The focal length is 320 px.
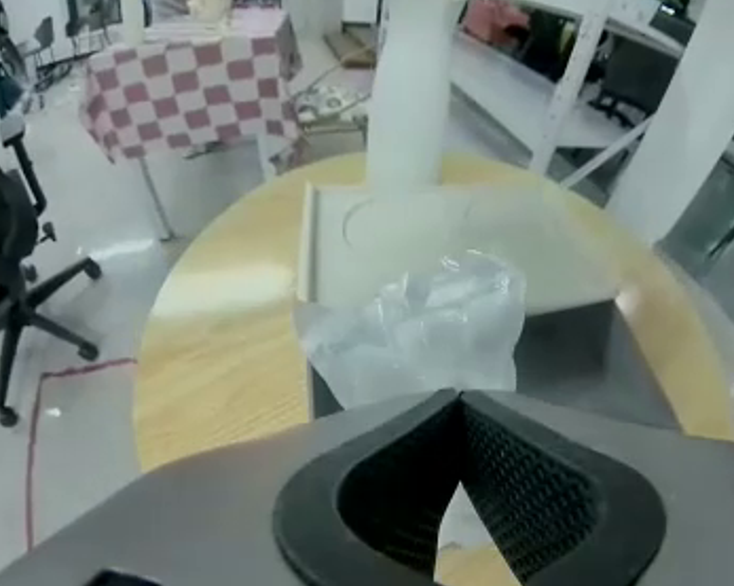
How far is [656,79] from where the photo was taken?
2.581 ft

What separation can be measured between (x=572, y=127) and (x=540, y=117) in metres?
0.13

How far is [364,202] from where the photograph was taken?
10.50 inches

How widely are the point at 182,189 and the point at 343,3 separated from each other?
13.269ft

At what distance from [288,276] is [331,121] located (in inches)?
34.33

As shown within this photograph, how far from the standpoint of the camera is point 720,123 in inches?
20.74

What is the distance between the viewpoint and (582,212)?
0.38 meters

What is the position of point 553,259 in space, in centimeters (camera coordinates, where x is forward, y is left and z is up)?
(23.3, -15.2, 2.5)

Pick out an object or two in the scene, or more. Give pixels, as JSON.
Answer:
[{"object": "bag", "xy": [413, 320]}]

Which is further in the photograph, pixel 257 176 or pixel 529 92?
pixel 257 176

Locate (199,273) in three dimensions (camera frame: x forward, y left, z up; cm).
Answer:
(31.2, 16.4, 1.5)

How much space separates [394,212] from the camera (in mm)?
261

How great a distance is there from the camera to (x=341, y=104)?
1.17 meters

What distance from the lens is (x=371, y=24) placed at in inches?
149.53

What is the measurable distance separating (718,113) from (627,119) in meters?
1.67

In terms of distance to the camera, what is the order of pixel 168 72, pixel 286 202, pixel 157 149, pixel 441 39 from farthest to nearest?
pixel 157 149 > pixel 168 72 > pixel 286 202 > pixel 441 39

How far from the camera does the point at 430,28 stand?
8.55 inches

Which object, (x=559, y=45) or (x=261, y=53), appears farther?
(x=559, y=45)
